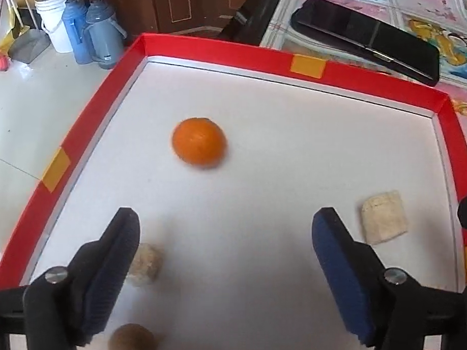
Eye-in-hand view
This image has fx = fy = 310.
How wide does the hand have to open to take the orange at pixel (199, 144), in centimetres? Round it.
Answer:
The orange at pixel (199, 144): about 3 centimetres.
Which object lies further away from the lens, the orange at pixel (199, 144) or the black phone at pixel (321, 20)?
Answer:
The farther one is the black phone.
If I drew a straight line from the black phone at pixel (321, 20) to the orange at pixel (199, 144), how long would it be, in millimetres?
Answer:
Somewhere around 218 millimetres.
